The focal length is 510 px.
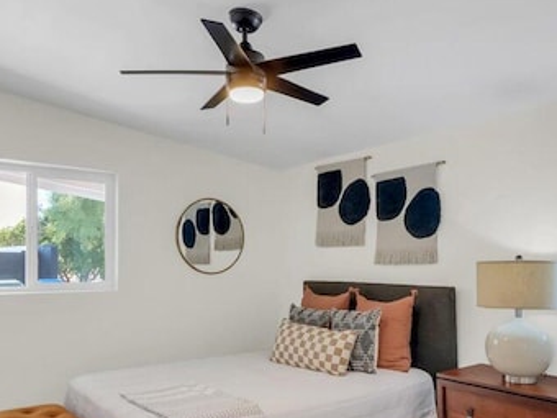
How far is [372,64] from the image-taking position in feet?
9.41

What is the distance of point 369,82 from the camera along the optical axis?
10.1ft

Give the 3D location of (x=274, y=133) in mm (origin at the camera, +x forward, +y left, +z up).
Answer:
(4145, 24, 575)

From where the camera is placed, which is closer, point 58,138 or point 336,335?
point 336,335

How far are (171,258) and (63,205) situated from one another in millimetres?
930

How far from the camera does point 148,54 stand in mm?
3008

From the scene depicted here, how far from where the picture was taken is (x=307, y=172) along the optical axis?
488cm

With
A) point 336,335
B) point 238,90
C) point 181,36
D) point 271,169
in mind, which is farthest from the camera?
point 271,169

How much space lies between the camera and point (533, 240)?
304cm

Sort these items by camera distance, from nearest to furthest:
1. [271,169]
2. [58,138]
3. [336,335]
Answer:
[336,335]
[58,138]
[271,169]

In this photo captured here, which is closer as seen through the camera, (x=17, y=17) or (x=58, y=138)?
(x=17, y=17)

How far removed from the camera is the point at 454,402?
9.08 feet

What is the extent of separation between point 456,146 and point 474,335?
1.31 m

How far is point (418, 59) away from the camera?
108 inches

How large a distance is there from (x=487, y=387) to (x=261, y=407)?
1.22 meters

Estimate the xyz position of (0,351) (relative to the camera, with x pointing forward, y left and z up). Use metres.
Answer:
(3.61, 1.97, -1.02)

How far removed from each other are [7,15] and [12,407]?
8.45ft

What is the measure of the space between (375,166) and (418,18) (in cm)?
184

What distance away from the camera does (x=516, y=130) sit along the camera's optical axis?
3.22 m

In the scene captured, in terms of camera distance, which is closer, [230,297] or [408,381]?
[408,381]

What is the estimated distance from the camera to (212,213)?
4.69 m

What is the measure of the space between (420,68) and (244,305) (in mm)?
2801

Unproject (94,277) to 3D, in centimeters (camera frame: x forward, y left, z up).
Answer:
(415, 148, -57)
